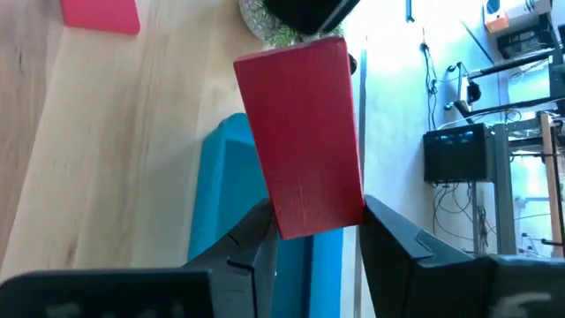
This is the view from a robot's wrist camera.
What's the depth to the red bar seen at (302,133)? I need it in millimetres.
86 mm
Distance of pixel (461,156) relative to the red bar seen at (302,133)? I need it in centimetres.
270.9 cm
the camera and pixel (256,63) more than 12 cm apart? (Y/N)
N
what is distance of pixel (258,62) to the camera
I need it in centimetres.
7.8 cm
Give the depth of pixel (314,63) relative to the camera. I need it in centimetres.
7.8 cm
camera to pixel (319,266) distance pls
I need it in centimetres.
39.2 cm
